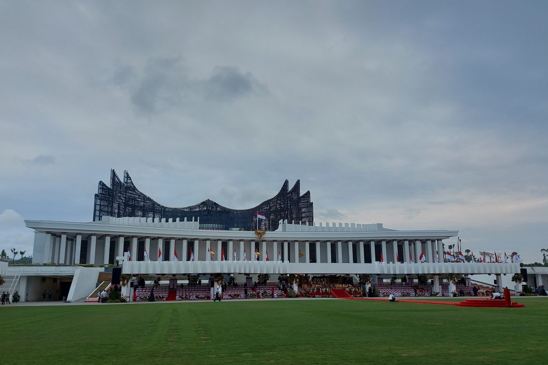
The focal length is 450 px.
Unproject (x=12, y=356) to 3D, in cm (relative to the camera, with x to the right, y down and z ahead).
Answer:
(-616, 409, 1060)

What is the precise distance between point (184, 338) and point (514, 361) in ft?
29.2

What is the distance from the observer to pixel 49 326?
17.9 metres

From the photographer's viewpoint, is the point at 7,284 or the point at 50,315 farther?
the point at 7,284

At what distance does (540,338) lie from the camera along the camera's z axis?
12.1m

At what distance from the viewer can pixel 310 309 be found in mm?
27360

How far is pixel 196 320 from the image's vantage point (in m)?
20.3

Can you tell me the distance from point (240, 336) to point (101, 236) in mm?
63789

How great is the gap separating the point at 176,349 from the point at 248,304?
25.4 metres

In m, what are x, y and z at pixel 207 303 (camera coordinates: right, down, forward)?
(-5.87, 10.70, 39.78)

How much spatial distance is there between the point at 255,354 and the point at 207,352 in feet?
4.18

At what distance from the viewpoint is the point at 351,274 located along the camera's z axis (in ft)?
209

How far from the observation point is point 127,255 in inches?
2023

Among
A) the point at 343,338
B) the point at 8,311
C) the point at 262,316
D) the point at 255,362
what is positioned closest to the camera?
the point at 255,362

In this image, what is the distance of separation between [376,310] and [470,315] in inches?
243

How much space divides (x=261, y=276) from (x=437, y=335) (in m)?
49.1

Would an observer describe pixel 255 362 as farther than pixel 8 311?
No

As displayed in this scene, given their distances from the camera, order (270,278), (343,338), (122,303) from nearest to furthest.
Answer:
(343,338), (122,303), (270,278)

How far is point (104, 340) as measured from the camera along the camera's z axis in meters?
13.3

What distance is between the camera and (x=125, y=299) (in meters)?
46.0

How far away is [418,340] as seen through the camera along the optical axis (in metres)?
12.2

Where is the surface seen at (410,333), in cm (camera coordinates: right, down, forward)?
(418, 464, 1380)

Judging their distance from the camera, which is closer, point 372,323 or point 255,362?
point 255,362
